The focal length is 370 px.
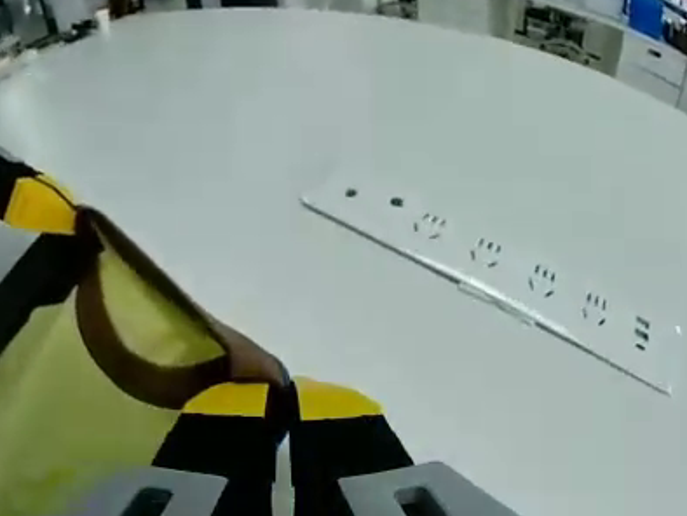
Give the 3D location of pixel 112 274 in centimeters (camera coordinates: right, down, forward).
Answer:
(-12.4, 1.2, 17.3)

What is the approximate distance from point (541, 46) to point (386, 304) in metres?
4.20

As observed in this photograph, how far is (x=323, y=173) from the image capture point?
0.28 meters

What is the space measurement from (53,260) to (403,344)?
0.22 meters

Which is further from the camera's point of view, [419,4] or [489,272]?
[419,4]

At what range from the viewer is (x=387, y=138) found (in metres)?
0.32

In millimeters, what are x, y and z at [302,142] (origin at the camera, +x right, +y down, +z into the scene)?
(-35, -103, 317)

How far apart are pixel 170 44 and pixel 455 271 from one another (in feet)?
2.46

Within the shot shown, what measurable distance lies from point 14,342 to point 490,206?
0.34m

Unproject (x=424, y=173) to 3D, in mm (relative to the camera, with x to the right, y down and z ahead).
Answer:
(65, -65, 282)

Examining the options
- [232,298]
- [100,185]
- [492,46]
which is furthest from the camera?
[492,46]

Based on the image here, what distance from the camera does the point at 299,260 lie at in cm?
22.4

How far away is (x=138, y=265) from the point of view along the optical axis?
166mm

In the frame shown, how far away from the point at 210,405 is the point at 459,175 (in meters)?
0.25

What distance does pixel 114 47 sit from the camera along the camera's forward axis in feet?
2.29

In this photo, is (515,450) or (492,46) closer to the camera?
(515,450)

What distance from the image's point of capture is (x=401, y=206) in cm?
25.6

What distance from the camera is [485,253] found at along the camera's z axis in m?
0.23

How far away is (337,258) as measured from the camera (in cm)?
22.5

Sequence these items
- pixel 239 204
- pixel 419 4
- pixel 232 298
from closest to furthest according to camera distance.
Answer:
pixel 232 298, pixel 239 204, pixel 419 4

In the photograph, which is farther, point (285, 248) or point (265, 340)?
point (285, 248)

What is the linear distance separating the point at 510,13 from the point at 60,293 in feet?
9.56

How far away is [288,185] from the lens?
275 mm
